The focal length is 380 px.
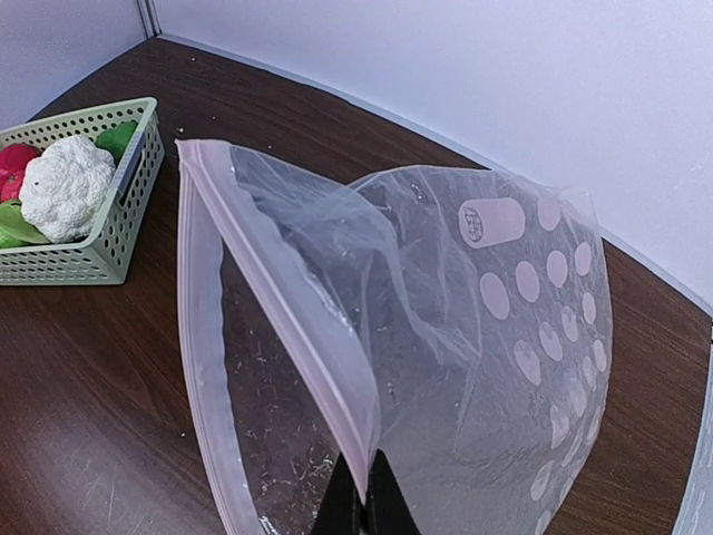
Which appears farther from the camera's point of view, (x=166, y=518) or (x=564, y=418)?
(x=564, y=418)

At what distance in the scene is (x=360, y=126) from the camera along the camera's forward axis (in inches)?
18.23

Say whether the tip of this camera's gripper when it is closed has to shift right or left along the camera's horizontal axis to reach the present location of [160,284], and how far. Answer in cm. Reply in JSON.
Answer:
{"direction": "left", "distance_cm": 19.6}

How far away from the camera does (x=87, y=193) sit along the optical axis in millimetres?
279

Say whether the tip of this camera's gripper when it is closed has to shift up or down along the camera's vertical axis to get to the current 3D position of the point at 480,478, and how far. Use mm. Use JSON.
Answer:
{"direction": "down", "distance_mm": 100}

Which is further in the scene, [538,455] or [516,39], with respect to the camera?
[516,39]

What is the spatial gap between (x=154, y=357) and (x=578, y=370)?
0.388 m

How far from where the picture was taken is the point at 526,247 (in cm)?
34.5

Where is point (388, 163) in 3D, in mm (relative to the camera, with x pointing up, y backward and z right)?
(119, -430, 30)

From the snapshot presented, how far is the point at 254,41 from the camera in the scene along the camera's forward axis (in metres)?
0.537

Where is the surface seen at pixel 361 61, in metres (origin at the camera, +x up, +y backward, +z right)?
(0.277, -0.464, -0.001)

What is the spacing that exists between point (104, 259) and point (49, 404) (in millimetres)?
155

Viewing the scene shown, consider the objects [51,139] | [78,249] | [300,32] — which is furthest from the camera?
[300,32]

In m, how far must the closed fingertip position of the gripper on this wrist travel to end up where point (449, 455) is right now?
0.176

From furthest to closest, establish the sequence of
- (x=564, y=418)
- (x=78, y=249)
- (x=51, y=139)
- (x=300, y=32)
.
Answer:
(x=300, y=32) → (x=51, y=139) → (x=564, y=418) → (x=78, y=249)

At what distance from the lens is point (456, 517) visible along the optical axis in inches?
8.69

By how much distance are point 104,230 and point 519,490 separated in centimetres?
40.7

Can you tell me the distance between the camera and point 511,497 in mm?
237

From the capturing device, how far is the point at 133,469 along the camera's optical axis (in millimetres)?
241

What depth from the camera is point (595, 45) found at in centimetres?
28.2

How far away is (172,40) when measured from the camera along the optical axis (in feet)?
1.977

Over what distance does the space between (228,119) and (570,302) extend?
468 millimetres

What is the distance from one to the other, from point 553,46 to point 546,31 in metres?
0.017

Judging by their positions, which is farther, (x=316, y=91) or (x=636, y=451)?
(x=316, y=91)

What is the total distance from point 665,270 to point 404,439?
419 millimetres

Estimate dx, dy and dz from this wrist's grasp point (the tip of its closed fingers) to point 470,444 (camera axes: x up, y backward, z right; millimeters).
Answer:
(-74, -153, 77)

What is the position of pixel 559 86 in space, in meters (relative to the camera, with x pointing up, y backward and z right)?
(0.193, -0.337, 0.213)
